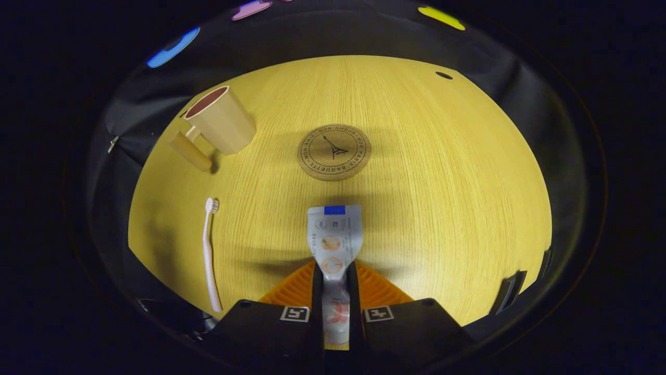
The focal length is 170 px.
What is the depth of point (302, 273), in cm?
11.6
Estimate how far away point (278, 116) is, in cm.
25.4
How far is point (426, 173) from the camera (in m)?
0.18
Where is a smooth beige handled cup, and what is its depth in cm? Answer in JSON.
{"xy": [218, 117], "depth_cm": 16.4}
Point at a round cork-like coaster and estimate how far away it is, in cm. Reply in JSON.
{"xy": [334, 149], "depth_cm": 20.9}
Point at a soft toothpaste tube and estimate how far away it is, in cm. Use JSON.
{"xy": [334, 220], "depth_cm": 13.4}
